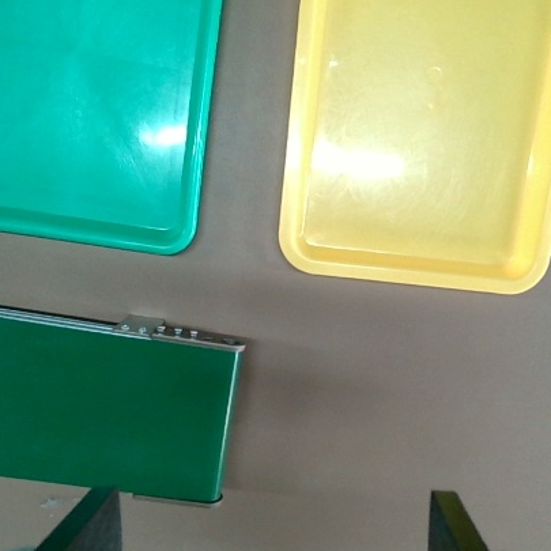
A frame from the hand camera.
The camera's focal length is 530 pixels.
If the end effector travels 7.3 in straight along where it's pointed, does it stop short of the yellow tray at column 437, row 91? yes
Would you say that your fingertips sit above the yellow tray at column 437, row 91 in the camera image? no
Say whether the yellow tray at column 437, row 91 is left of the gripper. no
